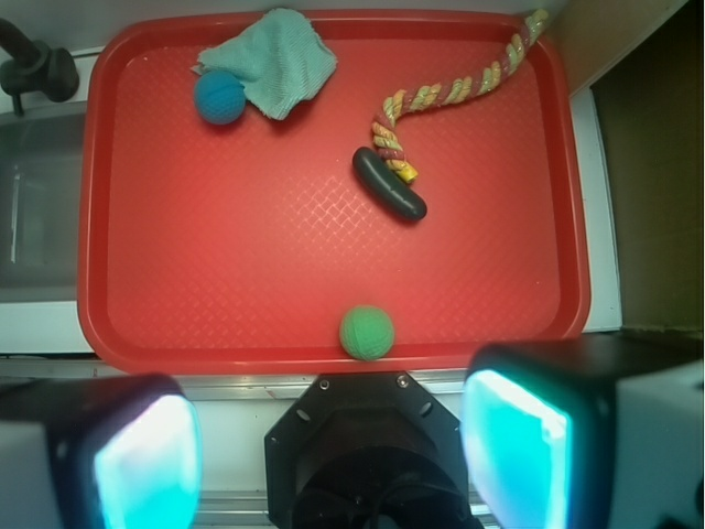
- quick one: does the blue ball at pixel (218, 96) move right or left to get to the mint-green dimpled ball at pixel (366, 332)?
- right
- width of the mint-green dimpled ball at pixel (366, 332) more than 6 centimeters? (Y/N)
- N
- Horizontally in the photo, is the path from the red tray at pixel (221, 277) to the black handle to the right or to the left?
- right
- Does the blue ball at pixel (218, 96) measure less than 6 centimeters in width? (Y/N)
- Y
